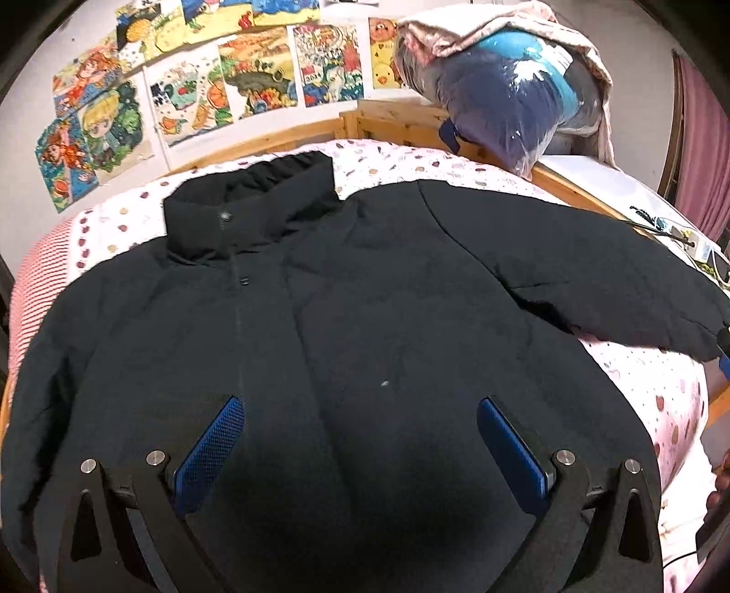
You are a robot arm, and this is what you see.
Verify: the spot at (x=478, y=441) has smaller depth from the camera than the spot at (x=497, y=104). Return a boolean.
True
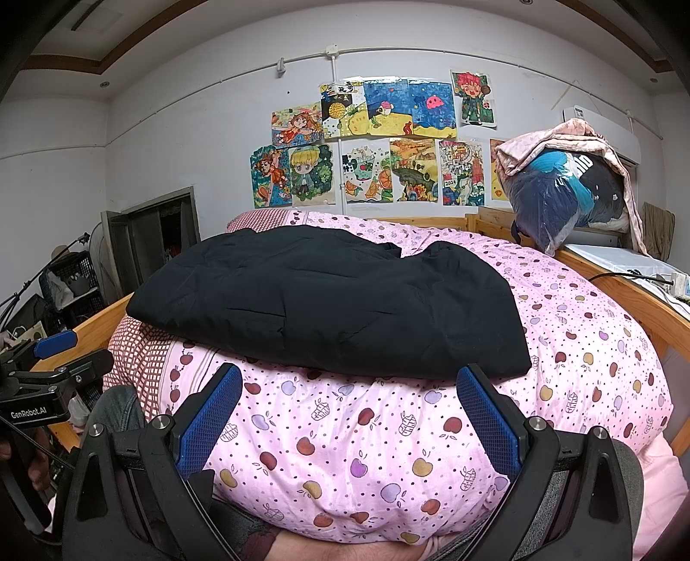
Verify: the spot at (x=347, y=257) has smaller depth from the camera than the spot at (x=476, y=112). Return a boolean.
True
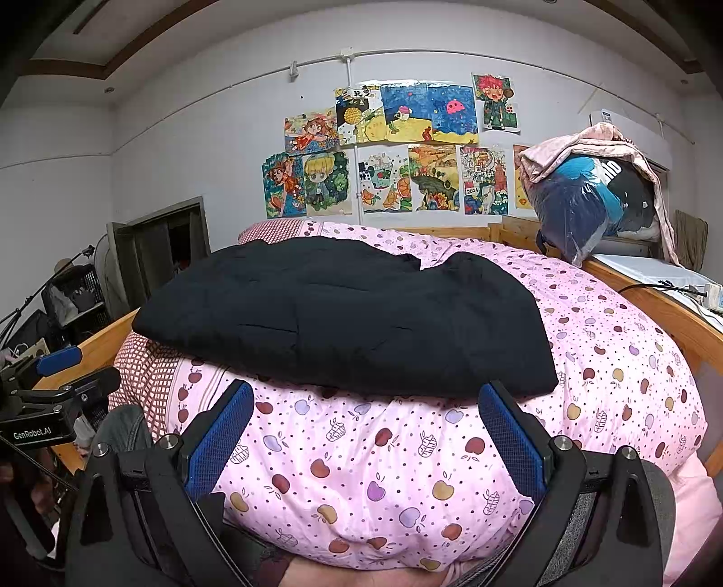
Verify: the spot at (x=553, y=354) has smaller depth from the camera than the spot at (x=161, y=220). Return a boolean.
True
